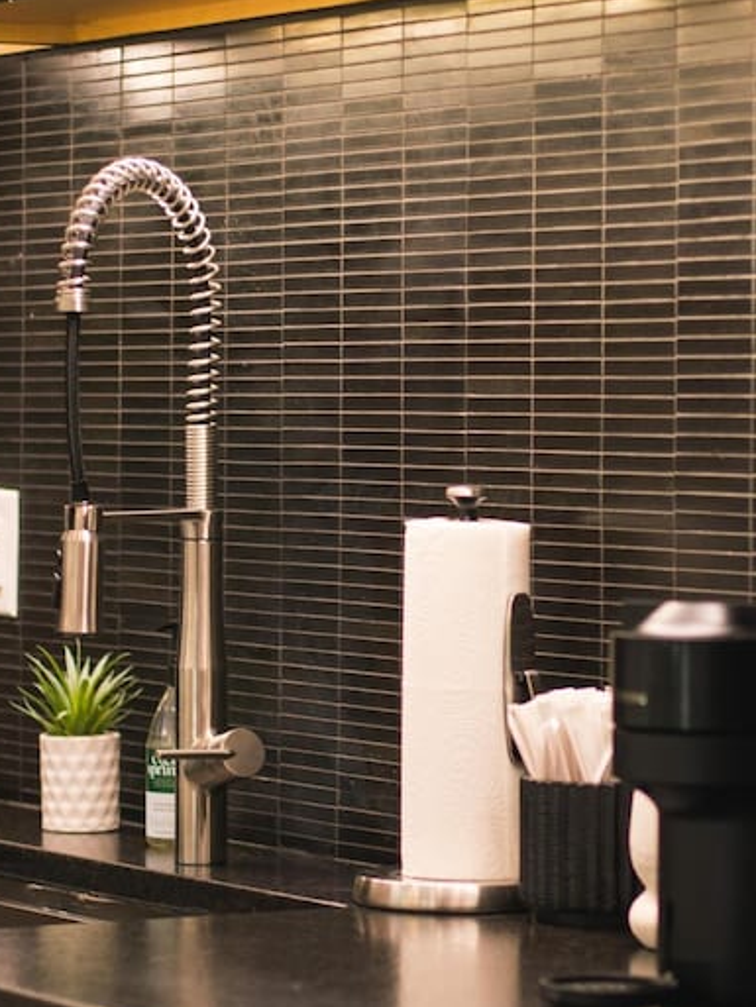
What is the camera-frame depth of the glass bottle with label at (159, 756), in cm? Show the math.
Edges: (166, 687), (165, 847)
Physical span across the line of sight ≈ 16.5 cm
Apparent span = √((166 - 165)² + (847 - 687)²) = 160 px
Focal length ≈ 2770 px
Depth = focal length · physical span / apparent span = 2770 · 16.5 / 160 = 285.7 cm
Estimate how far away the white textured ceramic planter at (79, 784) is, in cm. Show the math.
Edges: (79, 735), (79, 835)
Physical span across the line of sight ≈ 10.9 cm
Apparent span = 835 - 735 = 100 px
Depth = focal length · physical span / apparent span = 2770 · 10.9 / 100 = 301.9 cm
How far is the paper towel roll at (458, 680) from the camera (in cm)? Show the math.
Edges: (467, 519), (460, 882)
Physical span across the line of sight ≈ 31.6 cm
Apparent span = √((467 - 460)² + (882 - 519)²) = 363 px
Depth = focal length · physical span / apparent span = 2770 · 31.6 / 363 = 241.1 cm
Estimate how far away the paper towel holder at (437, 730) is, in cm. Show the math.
Edges: (453, 545), (434, 914)
Physical span across the line of sight ≈ 32.1 cm
Apparent span = √((453 - 434)² + (914 - 545)²) = 369 px
Depth = focal length · physical span / apparent span = 2770 · 32.1 / 369 = 241.0 cm
